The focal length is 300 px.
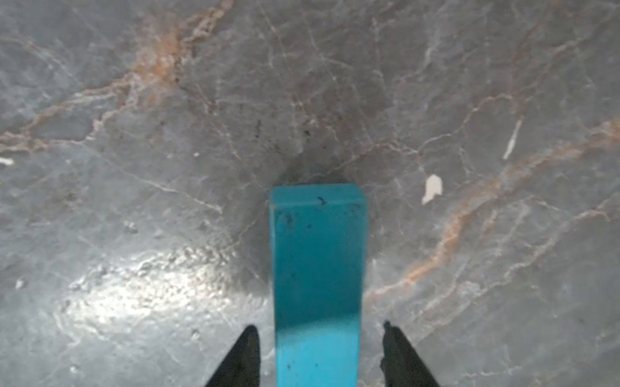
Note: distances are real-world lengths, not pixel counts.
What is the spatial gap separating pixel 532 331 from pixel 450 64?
0.12 metres

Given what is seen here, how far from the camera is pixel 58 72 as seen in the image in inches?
3.20

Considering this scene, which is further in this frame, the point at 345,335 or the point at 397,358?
the point at 345,335

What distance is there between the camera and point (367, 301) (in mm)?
119

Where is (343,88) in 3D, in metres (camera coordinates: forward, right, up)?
(0.090, 0.011, 0.031)

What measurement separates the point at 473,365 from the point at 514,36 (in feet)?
0.43

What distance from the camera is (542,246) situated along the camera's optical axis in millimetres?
120

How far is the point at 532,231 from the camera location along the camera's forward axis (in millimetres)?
117

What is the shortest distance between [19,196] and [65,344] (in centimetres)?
5.1

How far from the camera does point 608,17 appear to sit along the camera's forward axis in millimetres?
90

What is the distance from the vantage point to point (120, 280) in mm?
104

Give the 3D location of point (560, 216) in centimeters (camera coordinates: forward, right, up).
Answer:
(11.6, 10.3, -0.9)

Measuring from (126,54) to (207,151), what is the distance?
32 mm

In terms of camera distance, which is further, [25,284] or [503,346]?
[503,346]

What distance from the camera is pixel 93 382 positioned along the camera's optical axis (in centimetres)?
11.7

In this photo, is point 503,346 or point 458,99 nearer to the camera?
point 458,99

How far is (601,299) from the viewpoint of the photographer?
13.5 centimetres

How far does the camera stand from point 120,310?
0.354 ft

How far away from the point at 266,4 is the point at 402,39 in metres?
0.04

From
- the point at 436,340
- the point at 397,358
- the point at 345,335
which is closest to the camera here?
the point at 397,358

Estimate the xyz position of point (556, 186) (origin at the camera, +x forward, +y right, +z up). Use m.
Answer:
(0.111, 0.098, 0.003)

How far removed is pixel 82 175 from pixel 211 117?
0.04 meters

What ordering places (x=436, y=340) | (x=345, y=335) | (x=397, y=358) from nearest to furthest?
(x=397, y=358) < (x=345, y=335) < (x=436, y=340)
